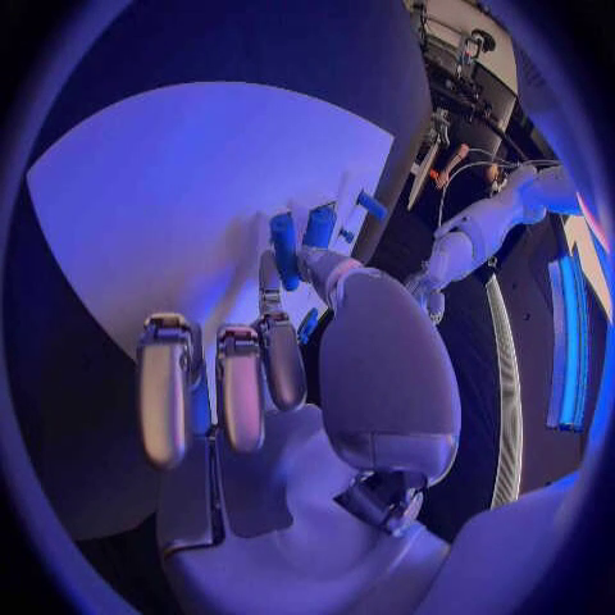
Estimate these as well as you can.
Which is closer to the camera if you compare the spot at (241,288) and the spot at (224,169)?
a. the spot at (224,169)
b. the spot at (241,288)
a.
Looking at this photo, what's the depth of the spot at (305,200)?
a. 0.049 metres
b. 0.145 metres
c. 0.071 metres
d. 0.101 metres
b.
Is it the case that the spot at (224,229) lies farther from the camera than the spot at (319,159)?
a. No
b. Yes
a.
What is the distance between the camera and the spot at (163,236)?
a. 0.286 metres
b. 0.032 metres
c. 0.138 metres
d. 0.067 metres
d.
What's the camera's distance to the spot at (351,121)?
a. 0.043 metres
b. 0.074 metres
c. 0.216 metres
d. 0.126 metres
d.
